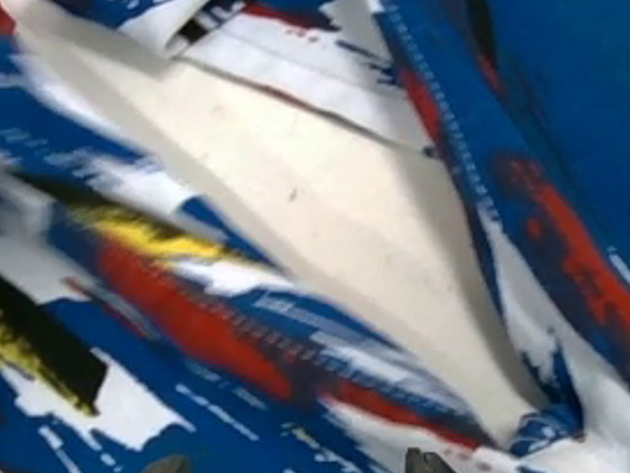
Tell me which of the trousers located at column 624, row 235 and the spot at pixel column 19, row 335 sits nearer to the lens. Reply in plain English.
For the trousers located at column 624, row 235 versus the spot at pixel column 19, row 335, closer to the camera is the trousers located at column 624, row 235.
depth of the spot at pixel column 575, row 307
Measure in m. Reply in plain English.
Relative to the camera, the spot at pixel column 575, row 307 sits at a depth of 0.259m.
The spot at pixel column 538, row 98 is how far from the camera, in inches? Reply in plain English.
In camera coordinates, the spot at pixel column 538, row 98 has a depth of 11.9in.
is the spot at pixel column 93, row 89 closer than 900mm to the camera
yes
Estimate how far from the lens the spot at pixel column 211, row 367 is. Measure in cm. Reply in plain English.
Along the camera's viewing axis, the spot at pixel column 211, row 367 is 28.9cm out.
